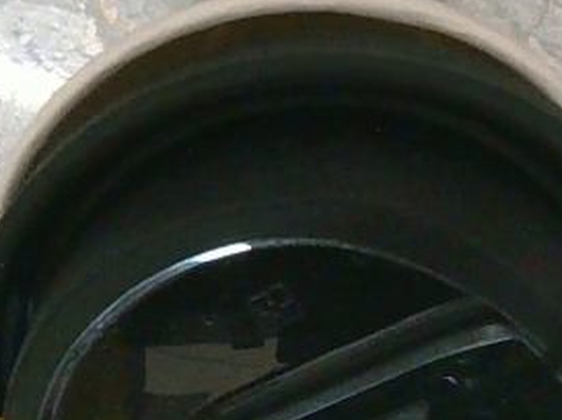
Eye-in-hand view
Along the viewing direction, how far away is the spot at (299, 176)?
Roughly 3 in.
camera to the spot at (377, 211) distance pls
It's roughly 3 in from the lens.
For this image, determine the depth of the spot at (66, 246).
Somewhere near 4 in.
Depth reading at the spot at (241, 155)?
Maybe 3 in.
